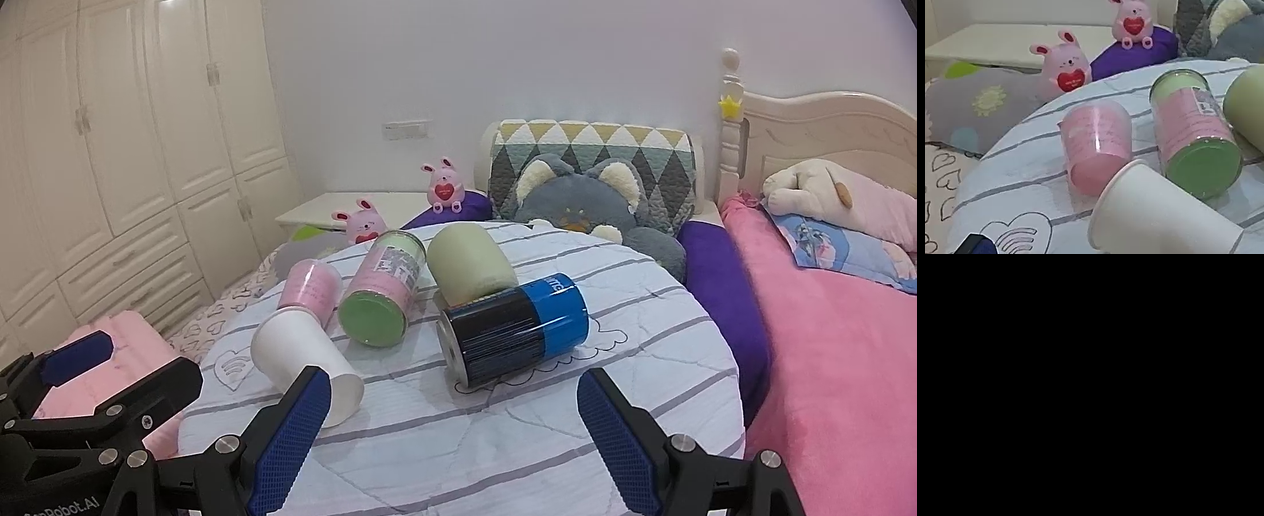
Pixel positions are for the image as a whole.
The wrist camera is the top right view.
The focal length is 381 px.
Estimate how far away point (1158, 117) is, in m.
0.36
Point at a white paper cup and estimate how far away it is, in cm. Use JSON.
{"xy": [1163, 227], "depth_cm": 22.8}
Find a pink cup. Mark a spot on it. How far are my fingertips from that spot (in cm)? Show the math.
Where the fingertips would meet: at (1150, 227), depth ≈ 13.1 cm
Pink cup: at (1097, 145), depth ≈ 31.0 cm
Ahead = object depth − fingertip depth = 31.0 − 13.1 = 17.9 cm
Right of the fingertips ≈ -4.4 cm
Down from the fingertips ≈ -2.1 cm
Distance = √(ahead² + right² + down²) = √(17.9² + (-4.4)² + (-2.1)²) = 18.6 cm
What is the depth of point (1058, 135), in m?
0.41
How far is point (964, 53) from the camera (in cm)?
137.7
